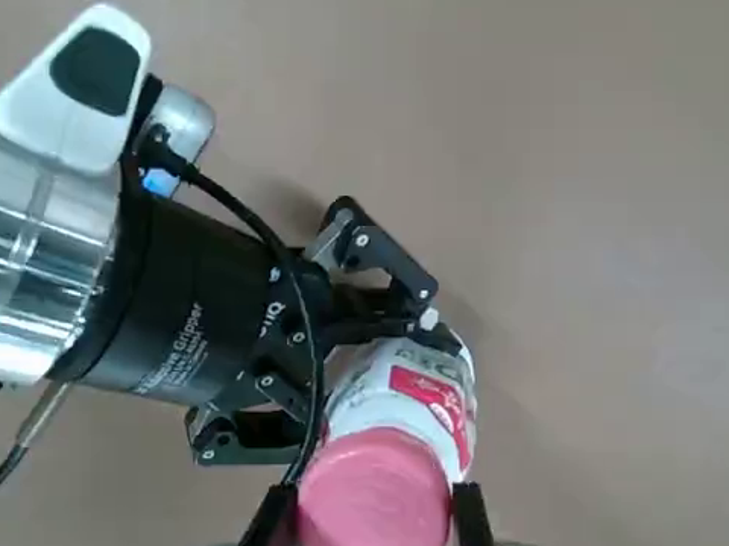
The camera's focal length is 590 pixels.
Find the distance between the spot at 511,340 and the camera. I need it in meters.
Approximately 0.352 m
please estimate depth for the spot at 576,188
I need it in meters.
Approximately 0.345 m
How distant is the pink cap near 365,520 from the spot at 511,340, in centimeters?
Approximately 22.6 cm
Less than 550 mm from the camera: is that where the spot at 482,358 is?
Yes
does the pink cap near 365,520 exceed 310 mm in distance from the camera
No
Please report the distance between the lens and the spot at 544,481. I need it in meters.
Approximately 0.352 m
